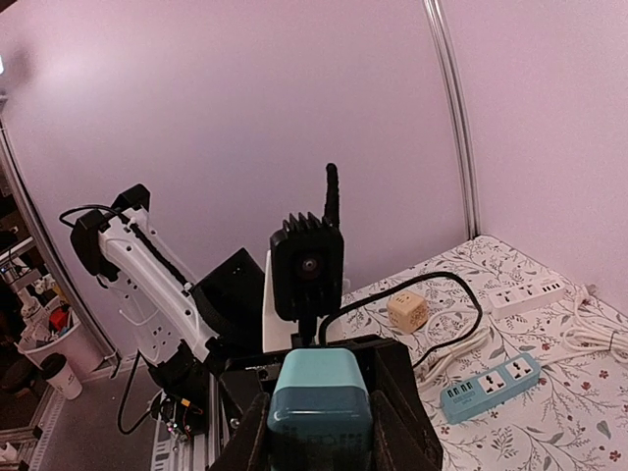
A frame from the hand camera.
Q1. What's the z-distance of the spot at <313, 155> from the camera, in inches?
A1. 27.6

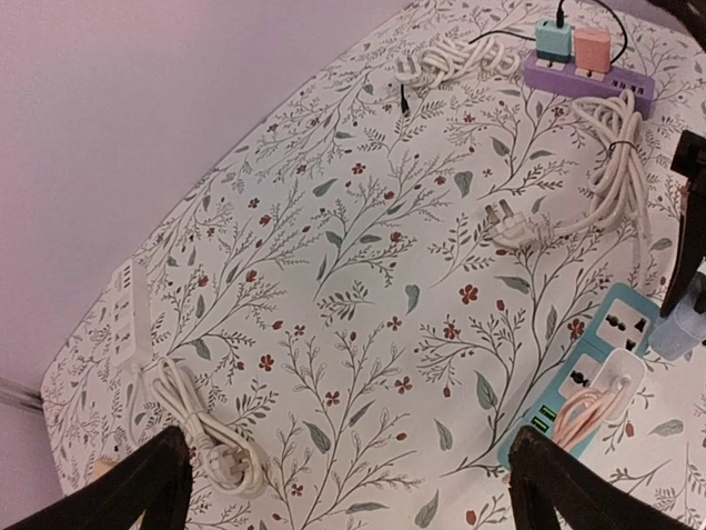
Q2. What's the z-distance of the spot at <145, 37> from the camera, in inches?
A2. 14.8

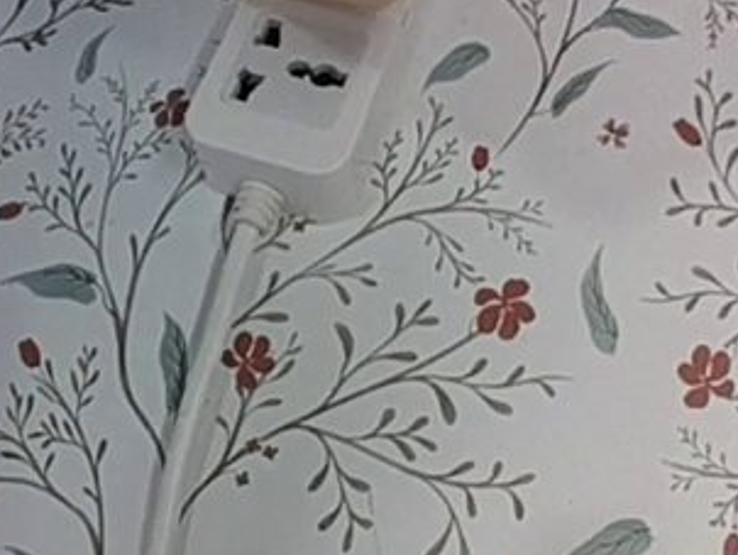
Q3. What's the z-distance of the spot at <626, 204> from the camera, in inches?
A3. 9.7

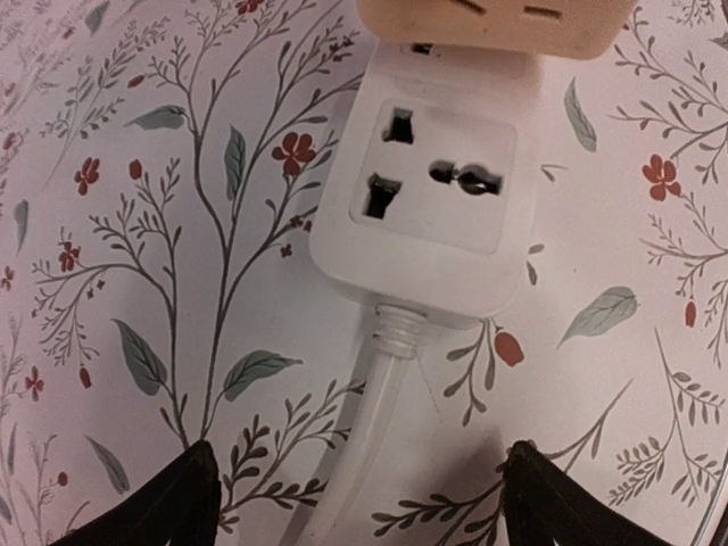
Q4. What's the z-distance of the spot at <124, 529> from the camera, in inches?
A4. 2.0

